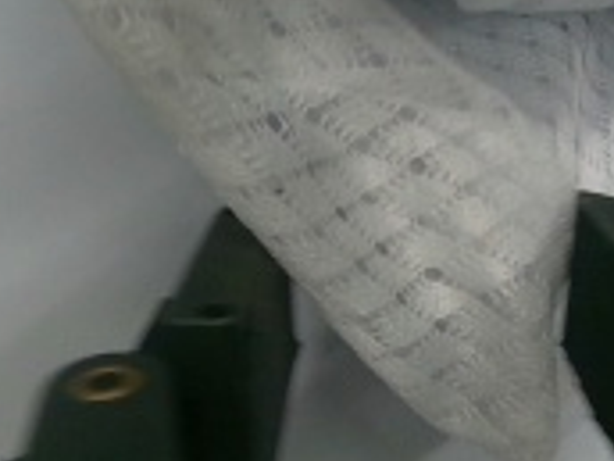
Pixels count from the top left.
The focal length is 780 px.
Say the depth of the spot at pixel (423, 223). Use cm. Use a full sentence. Seen from the camera, the spot at pixel (423, 223) lies at a depth of 8.4 centimetres.
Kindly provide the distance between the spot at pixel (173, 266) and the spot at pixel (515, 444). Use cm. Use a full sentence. The spot at pixel (515, 444) lies at a distance from the spot at pixel (173, 266) of about 6.2 centimetres.
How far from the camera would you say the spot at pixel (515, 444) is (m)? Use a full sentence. From the viewpoint of this photo, the spot at pixel (515, 444) is 0.087 metres away.
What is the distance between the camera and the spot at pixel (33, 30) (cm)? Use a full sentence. Along the camera's viewing axis, the spot at pixel (33, 30) is 13.3 centimetres out.
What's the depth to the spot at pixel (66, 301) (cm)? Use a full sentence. The estimated depth of the spot at pixel (66, 301) from the camera is 12.3 centimetres.
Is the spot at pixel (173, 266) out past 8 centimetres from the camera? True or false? true
